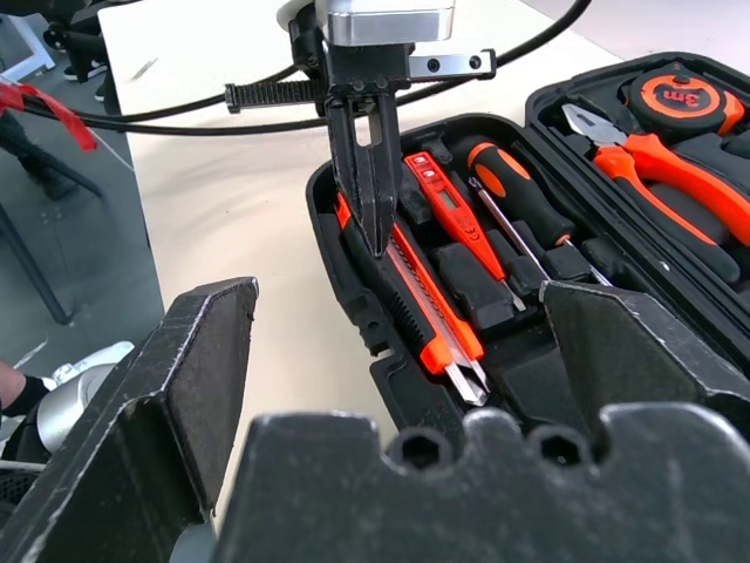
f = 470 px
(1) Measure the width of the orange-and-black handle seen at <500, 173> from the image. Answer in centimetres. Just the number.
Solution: 2.3
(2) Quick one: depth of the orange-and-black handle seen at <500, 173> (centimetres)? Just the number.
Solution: 26.7
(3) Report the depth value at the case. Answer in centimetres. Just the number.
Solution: 23.1
